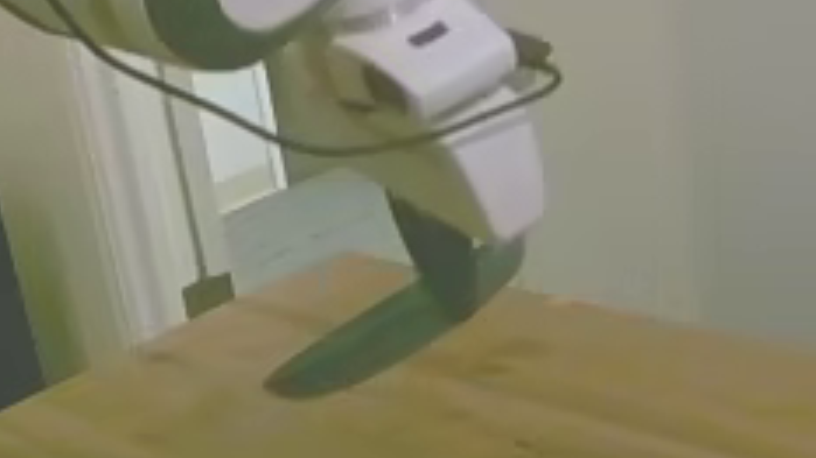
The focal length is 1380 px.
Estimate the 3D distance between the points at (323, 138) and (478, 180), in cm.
16.9
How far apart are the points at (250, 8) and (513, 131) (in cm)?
14.9
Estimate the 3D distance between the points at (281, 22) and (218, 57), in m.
0.032
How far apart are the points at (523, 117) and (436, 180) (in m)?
0.063
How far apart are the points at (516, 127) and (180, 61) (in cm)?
16.9
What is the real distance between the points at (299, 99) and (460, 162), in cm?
18.0
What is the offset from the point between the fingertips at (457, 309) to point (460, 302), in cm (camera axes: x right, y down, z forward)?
0.3, -0.6, -1.4
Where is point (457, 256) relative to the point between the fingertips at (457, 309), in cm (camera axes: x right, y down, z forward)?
0.2, -3.5, -3.3
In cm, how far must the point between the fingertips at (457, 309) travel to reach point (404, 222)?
6.7
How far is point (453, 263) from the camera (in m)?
0.788
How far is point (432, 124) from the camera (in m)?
0.673
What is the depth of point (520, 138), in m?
0.687
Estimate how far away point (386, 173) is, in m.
0.761
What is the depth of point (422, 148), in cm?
71.7
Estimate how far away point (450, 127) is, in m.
0.671
